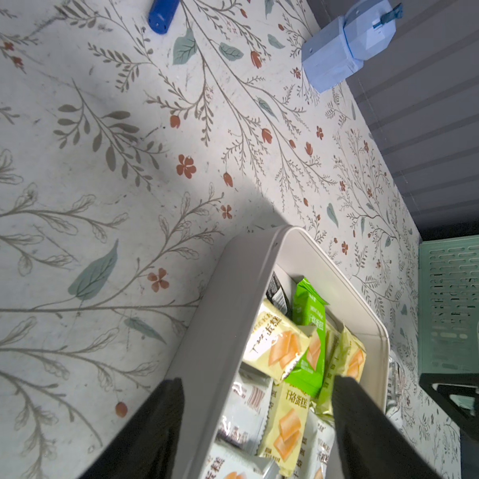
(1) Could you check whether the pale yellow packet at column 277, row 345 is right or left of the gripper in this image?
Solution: Right.
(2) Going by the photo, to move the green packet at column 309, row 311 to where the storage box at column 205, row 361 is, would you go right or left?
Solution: Left.
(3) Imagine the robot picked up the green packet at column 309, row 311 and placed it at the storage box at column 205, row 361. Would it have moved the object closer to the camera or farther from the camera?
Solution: Closer.
